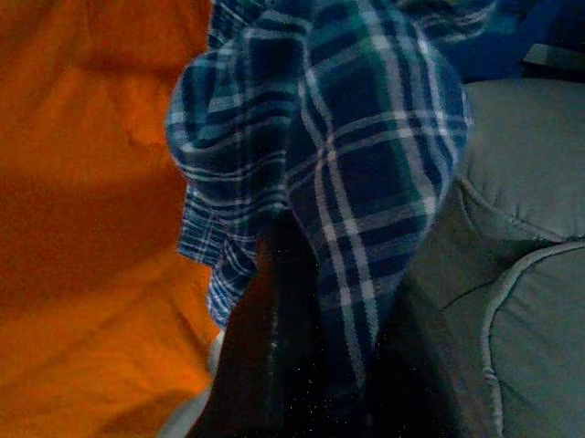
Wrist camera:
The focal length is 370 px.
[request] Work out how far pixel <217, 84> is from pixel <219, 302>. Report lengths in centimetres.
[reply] 9.3 centimetres
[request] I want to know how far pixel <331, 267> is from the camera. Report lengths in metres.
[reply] 0.060 metres
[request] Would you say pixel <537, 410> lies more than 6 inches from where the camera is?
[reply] yep
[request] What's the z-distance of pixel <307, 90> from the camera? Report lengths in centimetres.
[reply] 6.9 centimetres
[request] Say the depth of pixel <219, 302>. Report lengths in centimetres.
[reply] 15.0 centimetres
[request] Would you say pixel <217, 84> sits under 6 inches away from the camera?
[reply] yep
